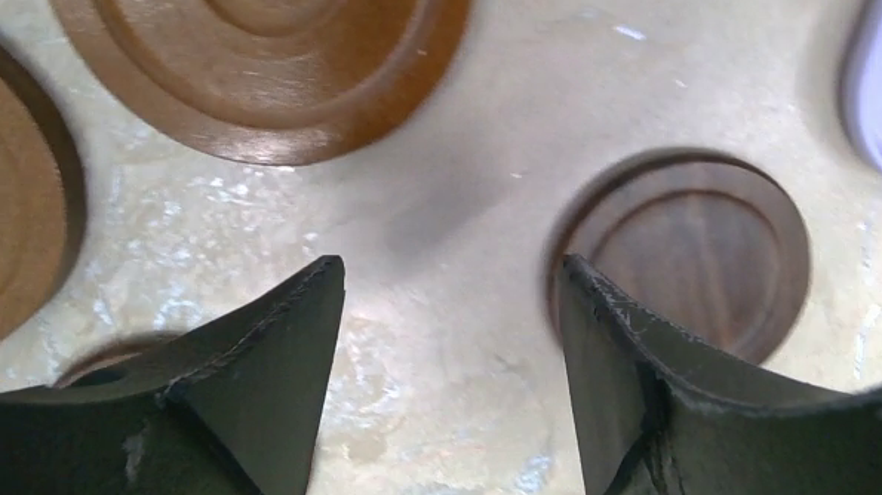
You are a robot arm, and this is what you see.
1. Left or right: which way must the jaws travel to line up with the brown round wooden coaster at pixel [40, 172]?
left
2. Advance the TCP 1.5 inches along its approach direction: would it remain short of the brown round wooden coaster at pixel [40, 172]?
no
